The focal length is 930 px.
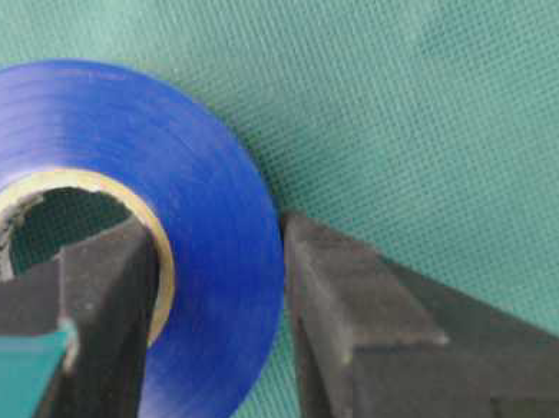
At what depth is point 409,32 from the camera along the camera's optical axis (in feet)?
0.595

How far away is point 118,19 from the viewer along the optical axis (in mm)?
183

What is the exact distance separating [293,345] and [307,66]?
6.9cm

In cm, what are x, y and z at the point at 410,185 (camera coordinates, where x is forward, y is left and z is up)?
(18.3, -2.5, 0.5)

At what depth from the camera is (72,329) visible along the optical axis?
96 mm

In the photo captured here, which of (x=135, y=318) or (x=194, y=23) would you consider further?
(x=194, y=23)

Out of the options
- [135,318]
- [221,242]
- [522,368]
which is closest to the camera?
[522,368]

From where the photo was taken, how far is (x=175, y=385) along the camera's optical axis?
151 millimetres

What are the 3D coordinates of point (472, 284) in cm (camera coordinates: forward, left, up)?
(18.3, -3.7, -1.5)

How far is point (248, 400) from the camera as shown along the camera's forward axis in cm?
18.4

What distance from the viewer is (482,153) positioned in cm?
18.2

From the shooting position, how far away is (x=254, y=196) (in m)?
0.148

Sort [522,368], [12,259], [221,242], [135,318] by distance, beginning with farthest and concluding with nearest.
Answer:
1. [12,259]
2. [221,242]
3. [135,318]
4. [522,368]

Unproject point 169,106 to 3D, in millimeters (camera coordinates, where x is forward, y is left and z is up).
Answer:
(148, 18, 16)

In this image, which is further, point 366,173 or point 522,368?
point 366,173

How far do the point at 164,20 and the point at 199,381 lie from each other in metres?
0.073

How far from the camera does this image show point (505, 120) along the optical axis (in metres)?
0.182

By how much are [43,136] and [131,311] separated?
42mm

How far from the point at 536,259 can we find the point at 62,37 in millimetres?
103

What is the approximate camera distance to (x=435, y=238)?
0.183m

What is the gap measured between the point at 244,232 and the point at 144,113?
0.025 metres

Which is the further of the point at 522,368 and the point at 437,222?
the point at 437,222
